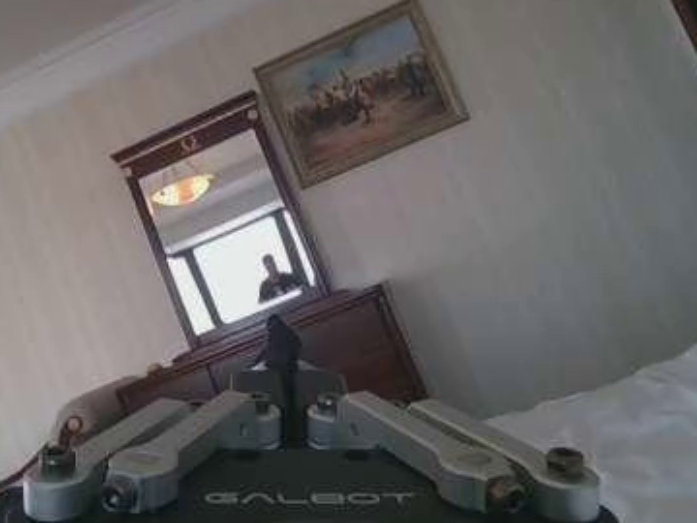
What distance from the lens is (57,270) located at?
139.17 inches

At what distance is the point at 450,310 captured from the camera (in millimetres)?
3407

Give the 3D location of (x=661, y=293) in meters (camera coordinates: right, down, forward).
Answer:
(1.273, 0.125, 3.328)

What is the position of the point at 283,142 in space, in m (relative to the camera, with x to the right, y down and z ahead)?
(-0.298, -0.545, 3.445)

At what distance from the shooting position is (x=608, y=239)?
3344 mm

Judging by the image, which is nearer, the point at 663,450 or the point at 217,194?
the point at 663,450

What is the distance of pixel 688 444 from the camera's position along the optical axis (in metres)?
1.030

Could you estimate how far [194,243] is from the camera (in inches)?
136.16

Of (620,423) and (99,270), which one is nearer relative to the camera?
(620,423)

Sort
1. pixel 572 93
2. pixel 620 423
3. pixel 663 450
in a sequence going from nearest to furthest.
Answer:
1. pixel 663 450
2. pixel 620 423
3. pixel 572 93

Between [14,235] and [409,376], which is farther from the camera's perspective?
[14,235]

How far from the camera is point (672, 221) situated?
10.885 ft

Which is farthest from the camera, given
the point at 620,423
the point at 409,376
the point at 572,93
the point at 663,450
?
the point at 572,93

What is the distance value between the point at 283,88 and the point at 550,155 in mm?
1204

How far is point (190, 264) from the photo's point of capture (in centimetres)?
345.5

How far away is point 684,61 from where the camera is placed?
10.817ft

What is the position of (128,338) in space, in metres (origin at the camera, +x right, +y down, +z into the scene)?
(-1.035, 0.363, 3.515)

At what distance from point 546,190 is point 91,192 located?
6.795 ft

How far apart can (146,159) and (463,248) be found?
4.892ft

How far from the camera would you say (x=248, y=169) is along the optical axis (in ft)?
11.265

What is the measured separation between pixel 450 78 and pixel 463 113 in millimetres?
166

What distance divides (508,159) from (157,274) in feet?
5.441

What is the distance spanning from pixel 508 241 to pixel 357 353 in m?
0.891
